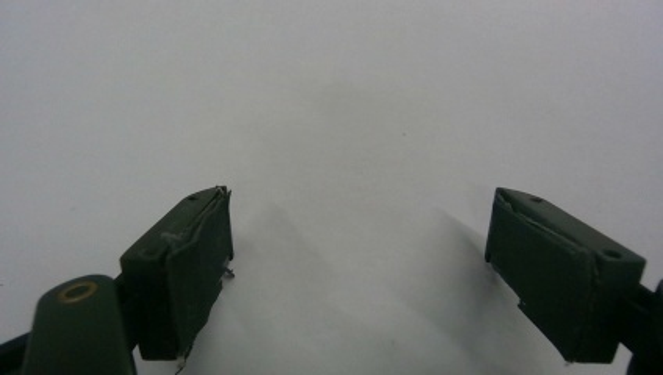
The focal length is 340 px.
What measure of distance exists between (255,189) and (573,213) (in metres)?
0.109

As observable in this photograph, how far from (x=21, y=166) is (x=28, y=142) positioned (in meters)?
0.010

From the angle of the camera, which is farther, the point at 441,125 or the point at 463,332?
the point at 441,125

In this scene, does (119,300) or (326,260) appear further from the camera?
(326,260)

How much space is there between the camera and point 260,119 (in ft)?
0.426

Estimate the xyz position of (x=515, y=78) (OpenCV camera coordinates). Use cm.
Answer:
(7.9, -4.7, 14.6)

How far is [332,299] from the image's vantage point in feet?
0.324

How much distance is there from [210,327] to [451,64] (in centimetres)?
13.9

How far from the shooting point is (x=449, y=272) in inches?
4.09

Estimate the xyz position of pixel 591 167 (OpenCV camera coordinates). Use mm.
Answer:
(98, -7, 126)

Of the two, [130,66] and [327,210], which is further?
[130,66]

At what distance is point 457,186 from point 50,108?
0.155 m

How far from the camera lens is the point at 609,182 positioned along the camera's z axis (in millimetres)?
123

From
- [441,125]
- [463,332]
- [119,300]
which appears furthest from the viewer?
[441,125]

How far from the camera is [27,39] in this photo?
0.147 metres

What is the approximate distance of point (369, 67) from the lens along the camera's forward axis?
0.146 m

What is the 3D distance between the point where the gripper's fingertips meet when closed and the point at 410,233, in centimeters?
1.9

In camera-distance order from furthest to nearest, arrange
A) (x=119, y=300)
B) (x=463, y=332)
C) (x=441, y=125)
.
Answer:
(x=441, y=125) → (x=463, y=332) → (x=119, y=300)

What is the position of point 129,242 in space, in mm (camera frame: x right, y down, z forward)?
(-63, 17, 105)

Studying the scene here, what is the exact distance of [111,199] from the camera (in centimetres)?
11.2

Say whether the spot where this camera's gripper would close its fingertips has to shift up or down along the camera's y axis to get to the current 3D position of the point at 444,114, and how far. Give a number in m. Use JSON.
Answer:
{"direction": "up", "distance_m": 0.035}

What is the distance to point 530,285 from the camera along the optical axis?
0.073 meters

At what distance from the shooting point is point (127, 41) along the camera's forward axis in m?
0.148

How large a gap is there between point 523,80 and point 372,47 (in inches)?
2.62

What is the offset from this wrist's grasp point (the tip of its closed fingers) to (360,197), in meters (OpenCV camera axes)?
(0.001, -0.003, 0.003)

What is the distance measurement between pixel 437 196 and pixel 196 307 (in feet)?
0.271

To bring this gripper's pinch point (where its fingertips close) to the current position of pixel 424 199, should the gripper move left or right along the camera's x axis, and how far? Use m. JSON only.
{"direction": "right", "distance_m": 0.023}
